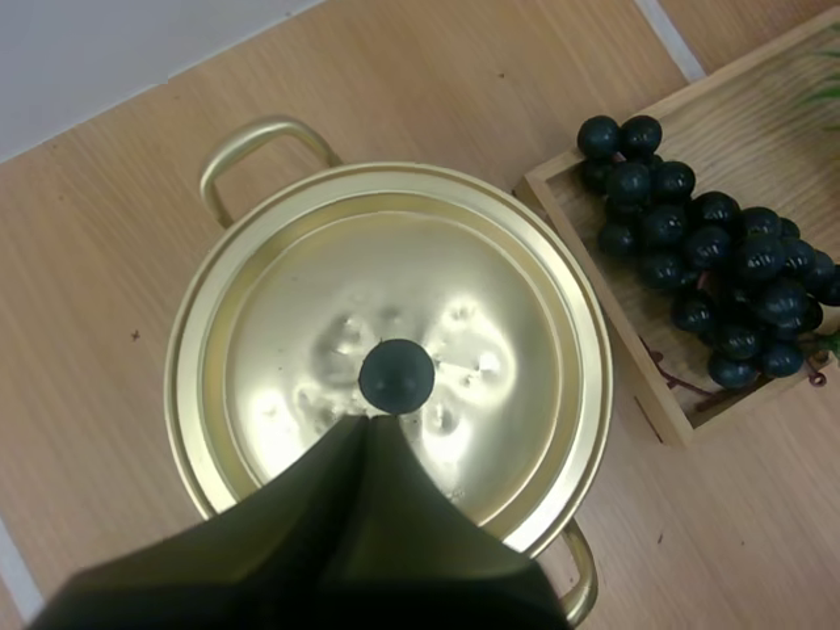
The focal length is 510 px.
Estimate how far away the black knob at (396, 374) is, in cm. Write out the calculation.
Actual size ≈ 2.5 cm
Endpoints: (365, 359), (431, 392)
Size in pixels = √((431 − 365)² + (392 − 359)²) = 74 px
Distance = focal length × actual size / size in pixels = 510 × 2.5 / 74 = 17.2 cm
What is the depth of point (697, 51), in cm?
29.6
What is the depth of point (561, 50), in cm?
29.2
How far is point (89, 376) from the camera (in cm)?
26.2
